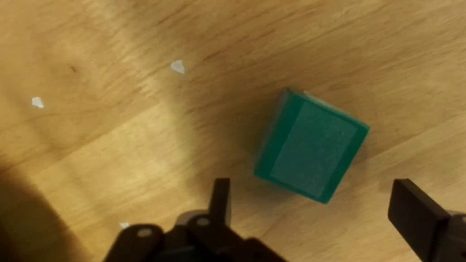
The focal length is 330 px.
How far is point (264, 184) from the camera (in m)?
0.179
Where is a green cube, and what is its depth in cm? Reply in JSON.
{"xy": [312, 149], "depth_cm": 14.2}
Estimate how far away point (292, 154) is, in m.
0.143
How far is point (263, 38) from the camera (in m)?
0.155
